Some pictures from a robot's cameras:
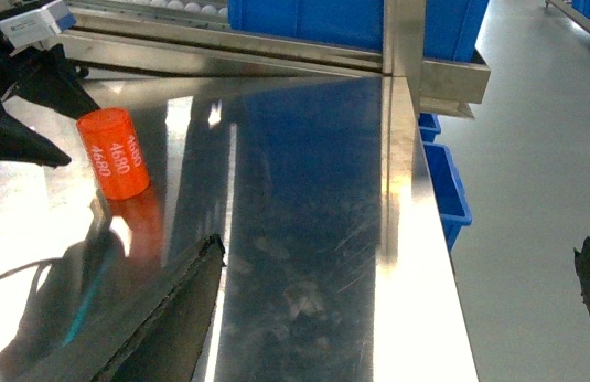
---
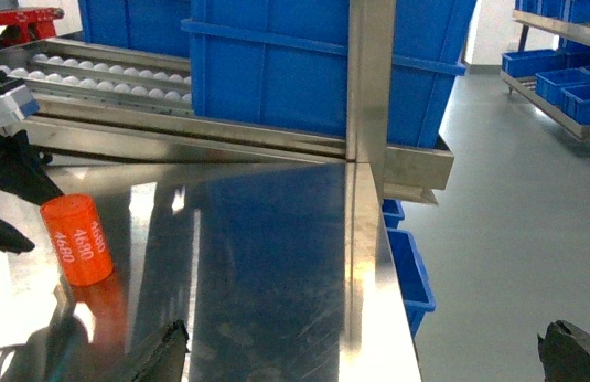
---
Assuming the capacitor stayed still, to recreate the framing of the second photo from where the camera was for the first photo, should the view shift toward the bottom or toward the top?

Toward the top.

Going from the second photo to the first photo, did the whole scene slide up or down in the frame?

Up.

